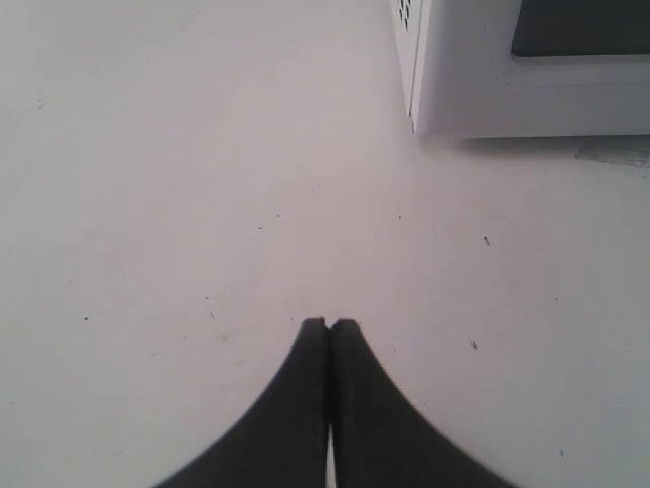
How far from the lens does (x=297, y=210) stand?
0.307 metres

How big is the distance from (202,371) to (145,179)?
15.4 centimetres

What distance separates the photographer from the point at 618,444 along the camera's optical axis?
20.2cm

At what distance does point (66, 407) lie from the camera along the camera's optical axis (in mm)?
213

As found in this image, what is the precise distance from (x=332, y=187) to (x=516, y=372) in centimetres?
15.5

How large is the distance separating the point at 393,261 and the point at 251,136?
155mm

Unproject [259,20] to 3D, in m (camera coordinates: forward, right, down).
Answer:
(0.529, -0.067, -0.211)

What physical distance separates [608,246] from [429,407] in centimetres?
15.0

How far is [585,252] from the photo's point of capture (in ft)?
0.920

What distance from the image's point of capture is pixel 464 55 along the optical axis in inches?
10.76

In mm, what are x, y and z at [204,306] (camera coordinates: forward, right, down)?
(253, -60, 43)

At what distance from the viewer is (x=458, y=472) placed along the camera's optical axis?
6.2cm

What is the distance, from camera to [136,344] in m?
0.236

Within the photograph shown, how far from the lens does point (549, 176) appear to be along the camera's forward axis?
33.1cm

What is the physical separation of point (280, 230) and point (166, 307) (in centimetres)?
7.8

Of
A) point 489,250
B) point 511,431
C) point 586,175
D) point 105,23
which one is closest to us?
point 511,431

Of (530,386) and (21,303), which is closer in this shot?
(530,386)

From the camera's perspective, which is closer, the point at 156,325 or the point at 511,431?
the point at 511,431

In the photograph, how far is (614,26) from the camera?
0.266 metres

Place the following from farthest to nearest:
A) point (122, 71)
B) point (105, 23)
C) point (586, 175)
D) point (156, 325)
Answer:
point (105, 23) → point (122, 71) → point (586, 175) → point (156, 325)

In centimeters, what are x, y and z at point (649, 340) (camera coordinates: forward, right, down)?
(23.8, 15.4, 5.6)

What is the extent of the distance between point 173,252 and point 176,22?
1.108 feet
